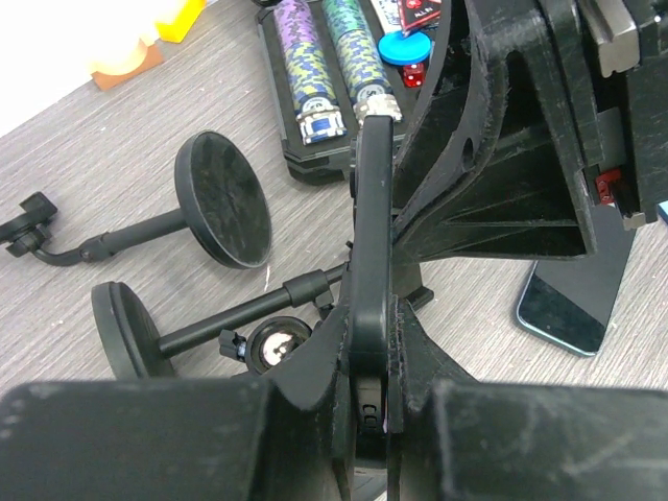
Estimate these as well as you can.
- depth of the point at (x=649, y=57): 7.7 centimeters.
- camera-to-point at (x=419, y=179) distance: 18.5 centimeters.
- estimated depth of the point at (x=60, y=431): 3.4 centimeters.
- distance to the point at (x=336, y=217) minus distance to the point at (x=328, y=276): 6.3 centimeters.
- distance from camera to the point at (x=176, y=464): 3.2 centimeters.
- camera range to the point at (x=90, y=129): 49.7 centimeters.
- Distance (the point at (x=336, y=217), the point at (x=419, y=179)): 23.8 centimeters.
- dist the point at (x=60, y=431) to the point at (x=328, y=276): 32.5 centimeters.
